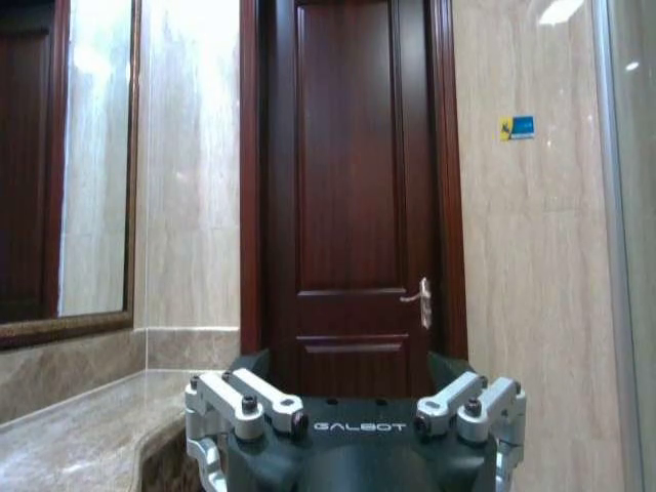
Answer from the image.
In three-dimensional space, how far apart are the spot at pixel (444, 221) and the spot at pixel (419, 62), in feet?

1.7 feet

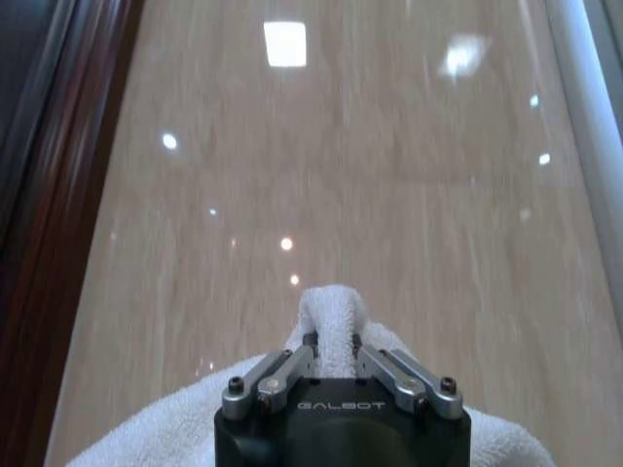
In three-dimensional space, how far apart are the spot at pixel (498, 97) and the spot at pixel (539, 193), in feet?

0.3 feet

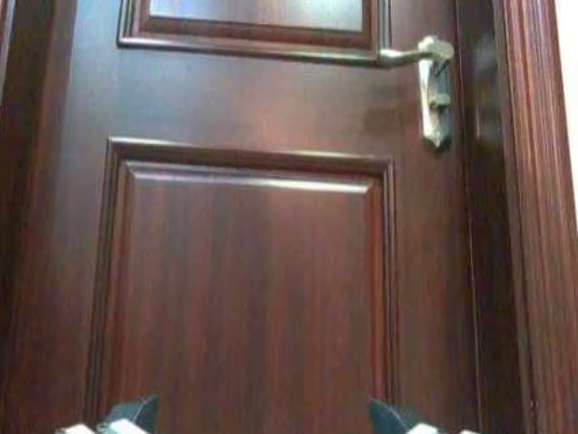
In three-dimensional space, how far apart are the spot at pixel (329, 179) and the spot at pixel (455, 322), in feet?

0.8 feet

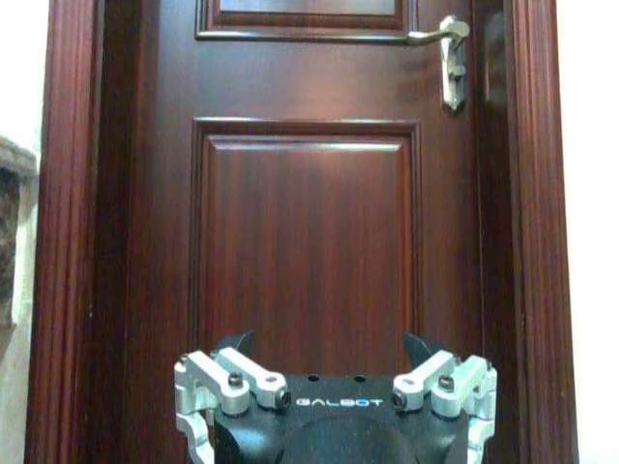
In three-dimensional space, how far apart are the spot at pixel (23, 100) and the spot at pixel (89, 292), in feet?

1.0 feet

